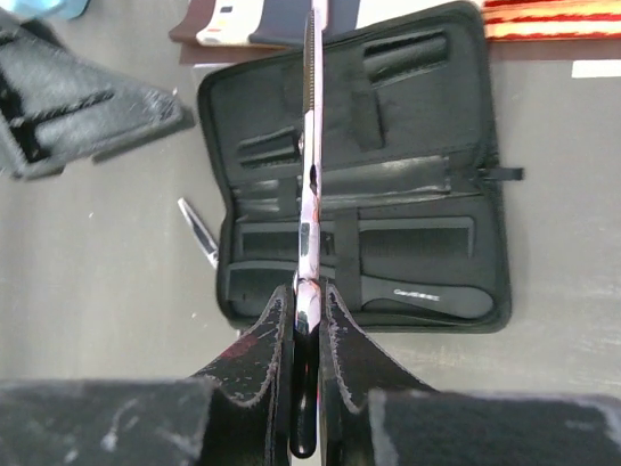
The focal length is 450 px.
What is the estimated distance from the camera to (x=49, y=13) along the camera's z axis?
0.45m

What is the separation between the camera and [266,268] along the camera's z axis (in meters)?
0.35

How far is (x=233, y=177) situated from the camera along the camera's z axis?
0.38 meters

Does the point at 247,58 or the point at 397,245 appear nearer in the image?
the point at 397,245

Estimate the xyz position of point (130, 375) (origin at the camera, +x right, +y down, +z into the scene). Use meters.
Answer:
(-0.176, 0.139, 0.438)

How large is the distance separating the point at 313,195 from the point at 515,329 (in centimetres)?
21.3

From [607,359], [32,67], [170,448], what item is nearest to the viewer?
[170,448]

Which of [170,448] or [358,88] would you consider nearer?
[170,448]

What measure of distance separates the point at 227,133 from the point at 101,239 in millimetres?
196

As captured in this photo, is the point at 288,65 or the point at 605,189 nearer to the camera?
the point at 605,189

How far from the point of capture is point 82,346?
470 millimetres

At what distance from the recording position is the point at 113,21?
46.9 centimetres

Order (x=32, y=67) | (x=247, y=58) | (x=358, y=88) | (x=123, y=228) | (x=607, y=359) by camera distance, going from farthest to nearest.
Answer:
1. (x=123, y=228)
2. (x=247, y=58)
3. (x=358, y=88)
4. (x=607, y=359)
5. (x=32, y=67)

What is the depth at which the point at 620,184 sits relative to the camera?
0.868 feet

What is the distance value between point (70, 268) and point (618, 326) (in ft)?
1.63

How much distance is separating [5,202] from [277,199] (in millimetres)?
383

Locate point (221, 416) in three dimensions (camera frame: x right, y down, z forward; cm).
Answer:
(-0.6, 1.3, 3.2)

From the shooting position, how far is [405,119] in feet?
1.00

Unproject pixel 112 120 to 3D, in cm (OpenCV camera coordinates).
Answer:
(-10.0, -5.7, 22.7)

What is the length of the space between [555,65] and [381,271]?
0.18 meters

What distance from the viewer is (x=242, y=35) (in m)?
0.38

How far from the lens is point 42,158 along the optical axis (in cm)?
22.0

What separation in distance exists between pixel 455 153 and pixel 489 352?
0.445ft
